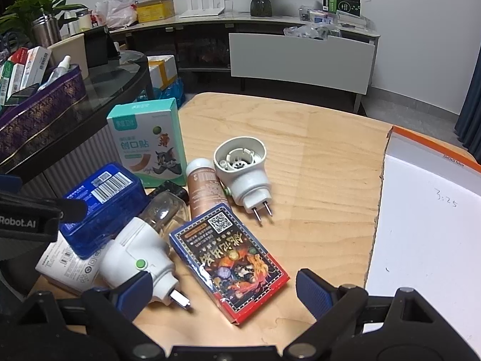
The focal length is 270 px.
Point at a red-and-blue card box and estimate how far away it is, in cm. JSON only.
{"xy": [228, 266], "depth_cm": 20.9}
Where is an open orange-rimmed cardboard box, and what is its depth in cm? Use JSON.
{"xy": [437, 216], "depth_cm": 25.1}
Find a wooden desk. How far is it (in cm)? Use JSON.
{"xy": [323, 145], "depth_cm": 35.6}
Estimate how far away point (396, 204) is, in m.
0.270
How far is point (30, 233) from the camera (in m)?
0.125
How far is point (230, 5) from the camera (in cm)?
116.2
